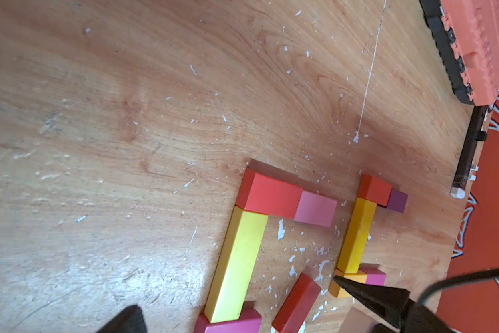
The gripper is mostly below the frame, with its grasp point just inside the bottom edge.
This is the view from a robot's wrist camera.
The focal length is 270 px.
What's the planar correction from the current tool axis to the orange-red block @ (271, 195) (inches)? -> Left: 0.1 inches, down: 1.5 inches.
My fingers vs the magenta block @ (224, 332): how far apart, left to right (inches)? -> Left: 1.6 inches.
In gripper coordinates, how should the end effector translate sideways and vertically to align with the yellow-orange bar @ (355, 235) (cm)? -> Right: 10.2 centimetres, down: 13.5 centimetres.
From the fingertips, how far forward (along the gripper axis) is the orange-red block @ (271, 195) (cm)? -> Roughly 13.5 centimetres.
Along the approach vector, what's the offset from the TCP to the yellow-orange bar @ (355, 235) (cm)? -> Roughly 20.1 centimetres.
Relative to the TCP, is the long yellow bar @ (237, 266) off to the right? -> No.
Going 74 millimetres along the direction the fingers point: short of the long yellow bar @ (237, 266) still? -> Yes.
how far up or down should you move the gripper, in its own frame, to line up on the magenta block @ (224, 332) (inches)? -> Down: 5.1 inches.
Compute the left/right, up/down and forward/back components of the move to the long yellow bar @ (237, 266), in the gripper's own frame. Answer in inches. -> Left: 1.2 inches, down: 3.2 inches, forward: 4.0 inches.
